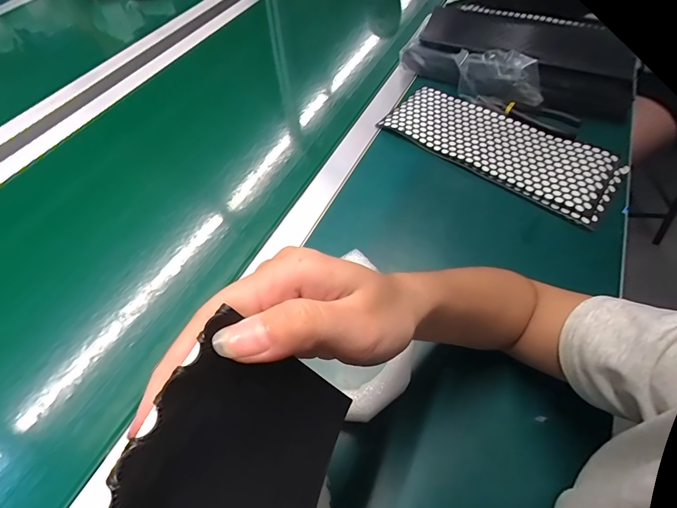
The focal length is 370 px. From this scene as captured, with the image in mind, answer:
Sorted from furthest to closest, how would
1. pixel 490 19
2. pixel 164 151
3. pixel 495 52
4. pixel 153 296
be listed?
pixel 164 151
pixel 490 19
pixel 495 52
pixel 153 296

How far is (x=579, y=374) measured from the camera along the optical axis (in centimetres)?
27.0

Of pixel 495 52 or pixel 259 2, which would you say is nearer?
pixel 495 52

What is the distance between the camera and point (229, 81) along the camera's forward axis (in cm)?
120.5

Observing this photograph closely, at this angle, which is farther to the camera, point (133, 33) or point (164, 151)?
point (164, 151)

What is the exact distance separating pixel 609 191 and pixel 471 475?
40.9 cm

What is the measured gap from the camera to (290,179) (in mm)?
512

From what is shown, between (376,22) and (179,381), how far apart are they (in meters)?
1.13

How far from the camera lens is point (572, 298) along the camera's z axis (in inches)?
12.47

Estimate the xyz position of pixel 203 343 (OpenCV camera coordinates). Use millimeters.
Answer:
(-44, 29, 120)

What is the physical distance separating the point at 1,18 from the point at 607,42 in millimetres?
1344

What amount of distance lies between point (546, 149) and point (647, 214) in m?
1.09

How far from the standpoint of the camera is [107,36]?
1025 mm

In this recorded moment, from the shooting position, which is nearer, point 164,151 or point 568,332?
point 568,332

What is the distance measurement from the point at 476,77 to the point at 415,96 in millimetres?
108

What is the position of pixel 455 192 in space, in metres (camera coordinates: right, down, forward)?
(0.165, -0.088, 0.523)

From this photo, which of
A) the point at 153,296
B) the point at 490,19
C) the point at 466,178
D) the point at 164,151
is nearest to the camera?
the point at 153,296

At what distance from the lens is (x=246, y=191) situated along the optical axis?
502mm

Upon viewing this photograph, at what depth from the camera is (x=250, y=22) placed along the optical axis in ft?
3.42

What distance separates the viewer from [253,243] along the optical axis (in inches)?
18.06

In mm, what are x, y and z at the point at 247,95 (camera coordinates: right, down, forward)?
(-305, -532, 1241)

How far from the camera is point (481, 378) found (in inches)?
13.66

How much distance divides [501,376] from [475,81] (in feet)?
1.60
